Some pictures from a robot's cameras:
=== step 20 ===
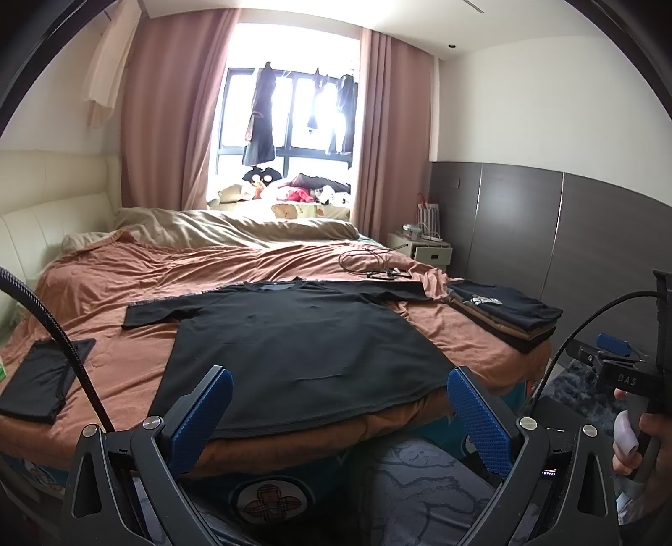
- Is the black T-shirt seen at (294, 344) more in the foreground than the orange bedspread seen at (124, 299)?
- yes
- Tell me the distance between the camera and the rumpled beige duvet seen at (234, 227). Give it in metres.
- Roughly 1.4 meters.
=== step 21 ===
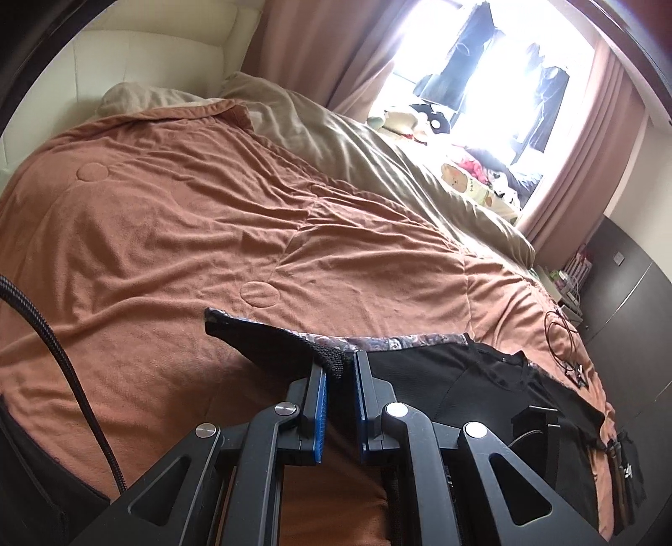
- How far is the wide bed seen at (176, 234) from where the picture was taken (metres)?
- 0.3 meters, roughly.
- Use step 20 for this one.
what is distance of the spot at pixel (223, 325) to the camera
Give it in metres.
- 0.6 meters, roughly.
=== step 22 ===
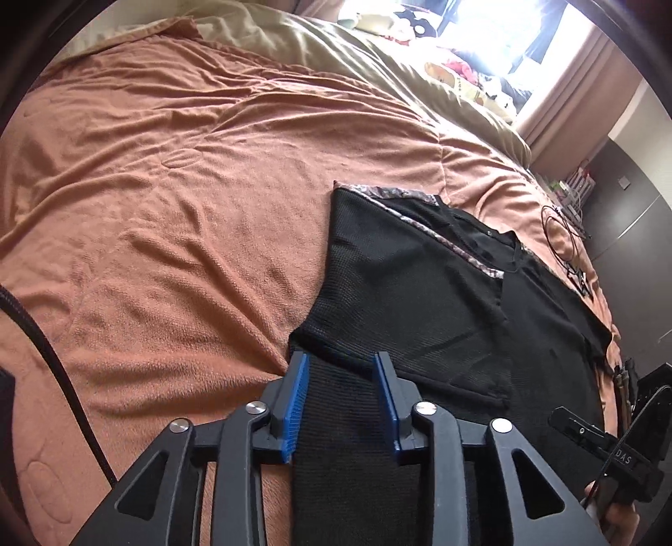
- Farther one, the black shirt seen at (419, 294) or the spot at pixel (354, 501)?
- The black shirt seen at (419, 294) is more distant.
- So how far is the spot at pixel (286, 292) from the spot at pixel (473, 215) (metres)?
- It's about 0.4 meters.
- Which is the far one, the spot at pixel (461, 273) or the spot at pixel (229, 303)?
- That's the spot at pixel (461, 273).
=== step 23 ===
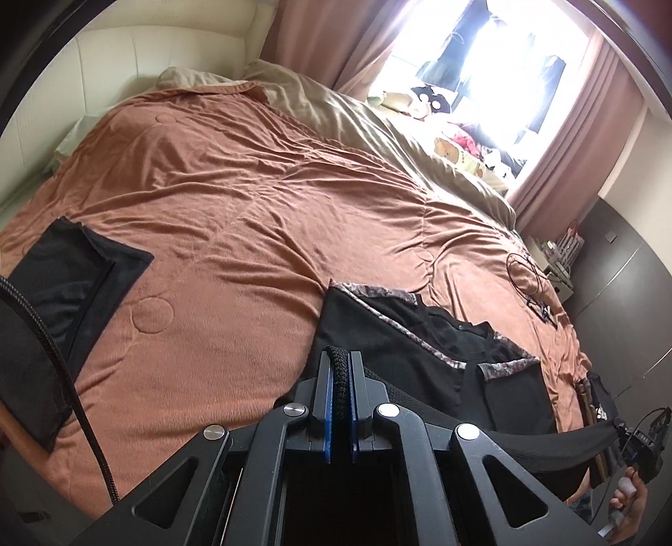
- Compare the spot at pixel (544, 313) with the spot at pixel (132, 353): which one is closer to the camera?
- It's the spot at pixel (132, 353).
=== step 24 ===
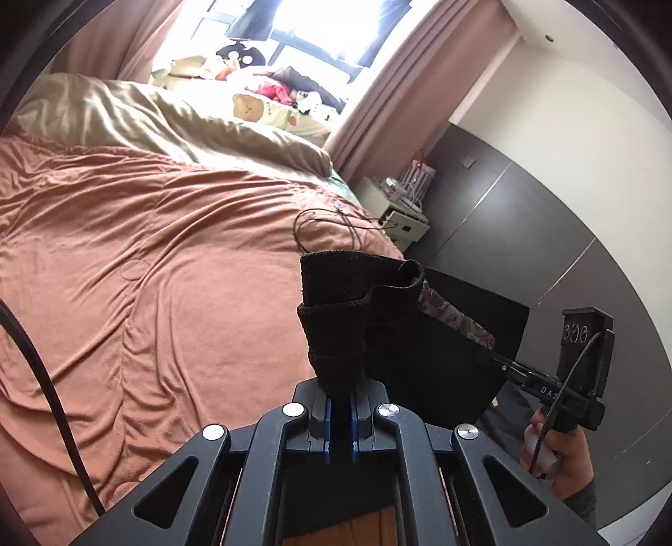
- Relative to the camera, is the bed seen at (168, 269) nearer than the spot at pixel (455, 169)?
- yes
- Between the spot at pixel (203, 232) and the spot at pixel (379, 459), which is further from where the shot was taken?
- Farther: the spot at pixel (203, 232)
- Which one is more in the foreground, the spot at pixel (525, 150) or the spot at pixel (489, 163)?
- The spot at pixel (525, 150) is in front.
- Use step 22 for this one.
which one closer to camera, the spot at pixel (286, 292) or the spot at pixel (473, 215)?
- The spot at pixel (286, 292), I think.
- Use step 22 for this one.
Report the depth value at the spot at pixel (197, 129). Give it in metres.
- 0.3 meters or so.
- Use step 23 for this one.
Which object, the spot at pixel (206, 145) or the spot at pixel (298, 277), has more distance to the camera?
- The spot at pixel (206, 145), I'd say.
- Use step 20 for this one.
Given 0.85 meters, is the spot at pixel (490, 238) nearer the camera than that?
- no
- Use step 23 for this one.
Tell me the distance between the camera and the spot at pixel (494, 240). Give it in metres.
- It's 0.8 meters away.
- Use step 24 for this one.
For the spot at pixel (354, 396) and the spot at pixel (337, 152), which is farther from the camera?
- The spot at pixel (337, 152) is the farther one.
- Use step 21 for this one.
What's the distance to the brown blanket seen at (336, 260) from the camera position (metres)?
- About 0.4 meters from the camera.
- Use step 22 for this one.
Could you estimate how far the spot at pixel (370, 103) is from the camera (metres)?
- Roughly 0.4 meters from the viewpoint.
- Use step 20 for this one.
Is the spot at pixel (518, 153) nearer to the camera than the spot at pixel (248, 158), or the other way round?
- The spot at pixel (518, 153), I think.
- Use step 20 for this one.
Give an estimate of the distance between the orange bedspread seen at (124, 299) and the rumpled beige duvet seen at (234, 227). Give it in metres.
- It comes to 0.8 meters.
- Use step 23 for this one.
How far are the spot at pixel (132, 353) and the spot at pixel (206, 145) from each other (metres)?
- It's about 0.5 meters.
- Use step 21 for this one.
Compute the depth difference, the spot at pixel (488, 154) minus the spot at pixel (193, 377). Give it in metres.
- It's 1.1 meters farther away.
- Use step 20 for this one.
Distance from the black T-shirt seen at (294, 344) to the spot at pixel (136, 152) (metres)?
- Around 1.8 meters.
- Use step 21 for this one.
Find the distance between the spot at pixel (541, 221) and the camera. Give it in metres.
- Around 1.2 meters.
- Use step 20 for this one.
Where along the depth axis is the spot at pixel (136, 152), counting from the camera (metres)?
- It's about 1.2 meters away.
